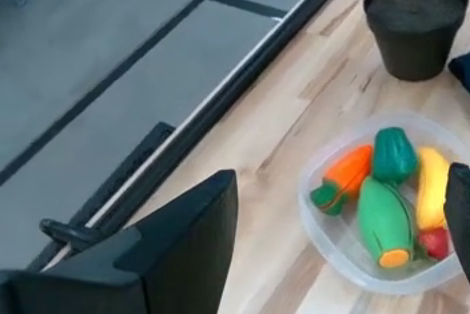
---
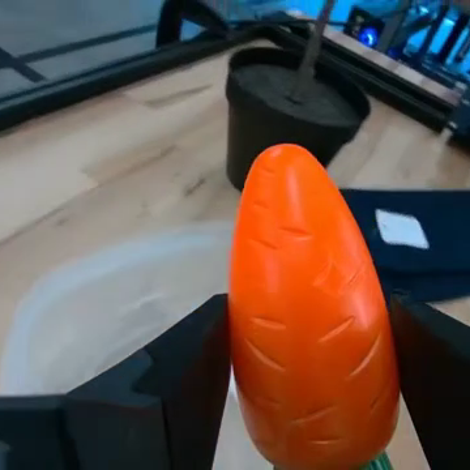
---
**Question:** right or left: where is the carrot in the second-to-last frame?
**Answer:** Right.

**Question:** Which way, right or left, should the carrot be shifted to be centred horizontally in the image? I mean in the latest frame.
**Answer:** Left.

